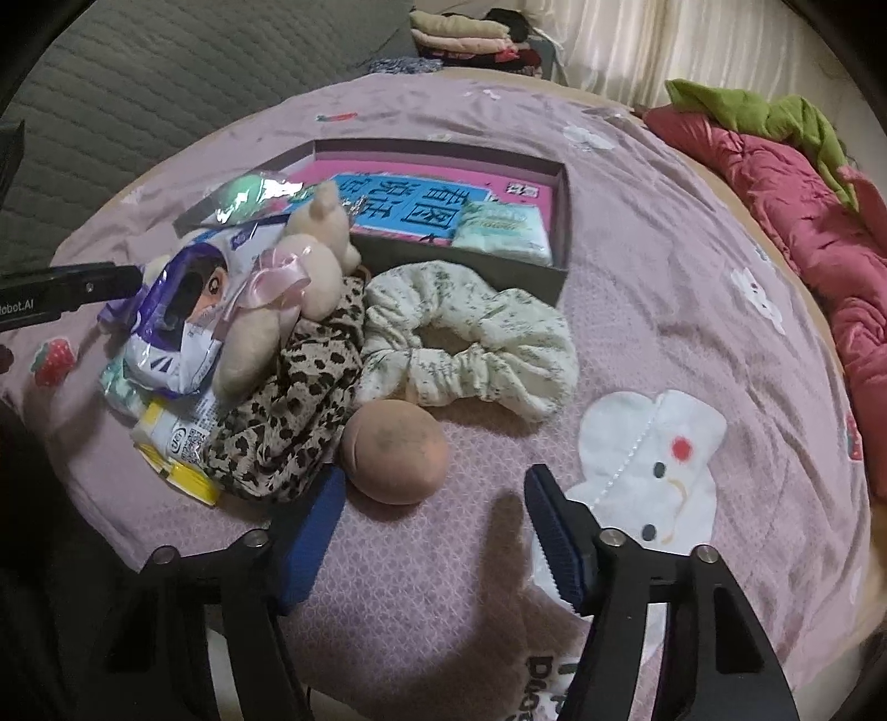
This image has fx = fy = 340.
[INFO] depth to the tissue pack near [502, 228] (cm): 17
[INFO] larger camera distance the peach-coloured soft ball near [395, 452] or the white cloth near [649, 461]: white cloth
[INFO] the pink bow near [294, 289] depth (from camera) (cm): 11
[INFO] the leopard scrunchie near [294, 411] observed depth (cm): 10
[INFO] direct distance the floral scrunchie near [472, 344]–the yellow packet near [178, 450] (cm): 14
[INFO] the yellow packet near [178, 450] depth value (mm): 117
